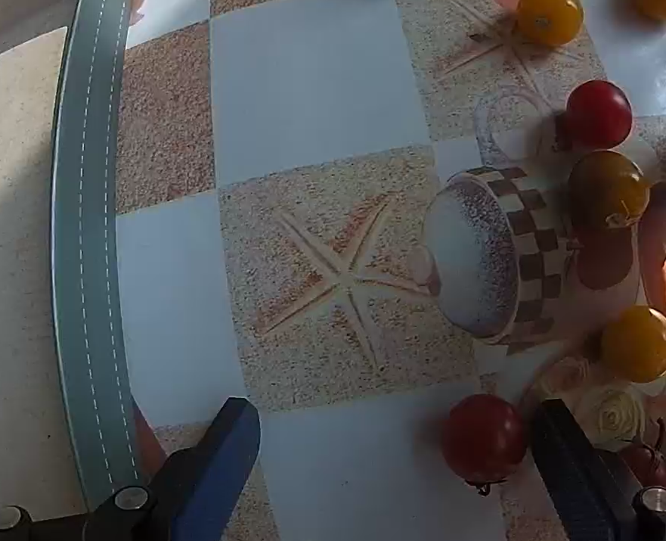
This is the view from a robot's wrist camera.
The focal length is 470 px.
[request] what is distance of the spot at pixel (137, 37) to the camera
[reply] 15.0 cm
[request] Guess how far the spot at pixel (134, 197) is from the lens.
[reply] 14.0 cm
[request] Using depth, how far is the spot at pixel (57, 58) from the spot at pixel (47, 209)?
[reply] 6.6 cm
